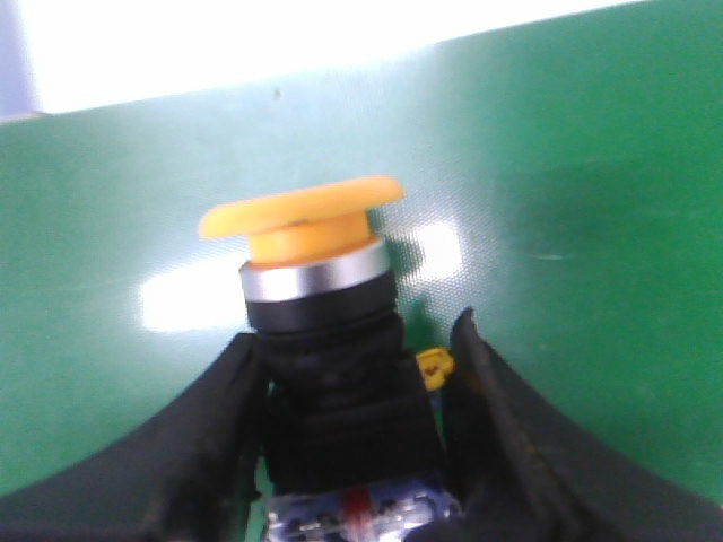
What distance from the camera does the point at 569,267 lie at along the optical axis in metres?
0.171

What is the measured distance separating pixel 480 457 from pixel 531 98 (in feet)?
0.376

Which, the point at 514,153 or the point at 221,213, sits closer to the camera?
the point at 221,213

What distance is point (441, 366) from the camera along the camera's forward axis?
0.124 m

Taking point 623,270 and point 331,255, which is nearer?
point 331,255

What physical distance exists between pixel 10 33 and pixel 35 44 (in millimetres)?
11

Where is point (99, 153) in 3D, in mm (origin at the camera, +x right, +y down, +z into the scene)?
(-82, -29, 173)

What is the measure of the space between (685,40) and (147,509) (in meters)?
0.188

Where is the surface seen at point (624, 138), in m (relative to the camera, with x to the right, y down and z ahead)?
(0.080, -0.033, 0.171)

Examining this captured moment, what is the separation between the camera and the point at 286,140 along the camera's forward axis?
0.173 metres

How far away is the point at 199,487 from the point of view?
7.5cm

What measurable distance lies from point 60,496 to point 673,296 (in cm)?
16.8

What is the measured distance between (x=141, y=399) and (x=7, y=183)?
79 mm

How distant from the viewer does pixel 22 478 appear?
174mm

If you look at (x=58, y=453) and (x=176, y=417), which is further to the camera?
(x=58, y=453)

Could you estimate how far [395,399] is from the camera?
4.25 inches

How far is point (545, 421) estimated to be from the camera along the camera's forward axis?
84 mm

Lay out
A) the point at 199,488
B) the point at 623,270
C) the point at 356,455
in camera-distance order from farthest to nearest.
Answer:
1. the point at 623,270
2. the point at 356,455
3. the point at 199,488

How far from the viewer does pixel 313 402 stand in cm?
11.0

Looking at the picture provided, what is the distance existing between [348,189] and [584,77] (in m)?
0.100

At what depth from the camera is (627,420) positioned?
0.561ft

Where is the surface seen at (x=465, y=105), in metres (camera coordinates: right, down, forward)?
(0.032, -0.043, 0.172)

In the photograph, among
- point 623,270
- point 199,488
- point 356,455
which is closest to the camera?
point 199,488
